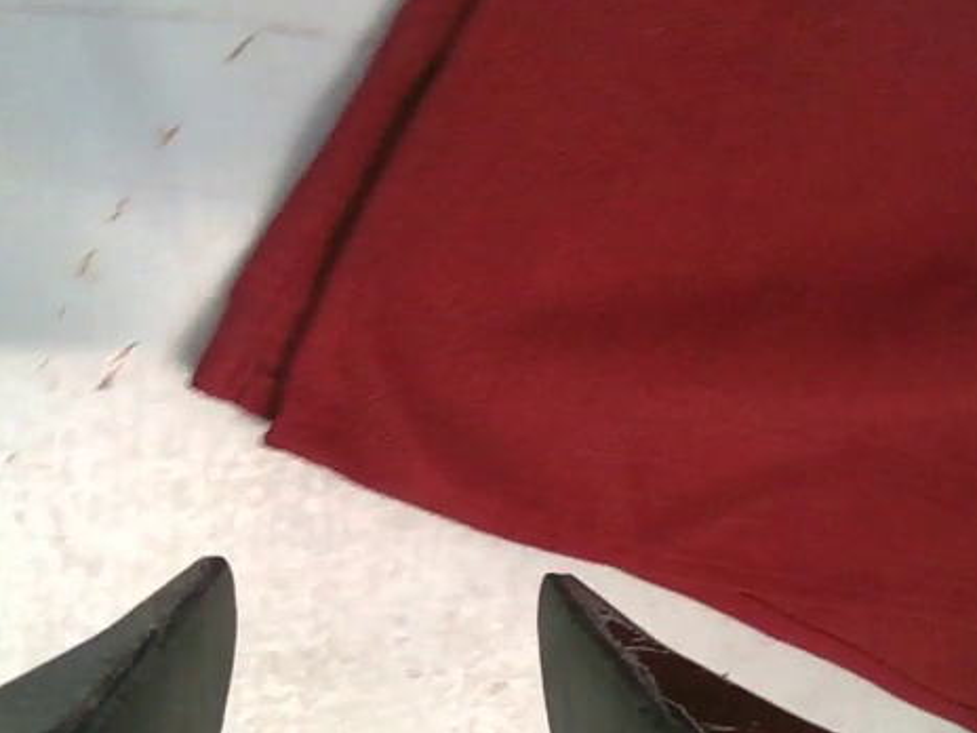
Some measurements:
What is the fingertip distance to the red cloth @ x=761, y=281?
13.8cm

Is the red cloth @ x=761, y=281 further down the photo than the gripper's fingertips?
no

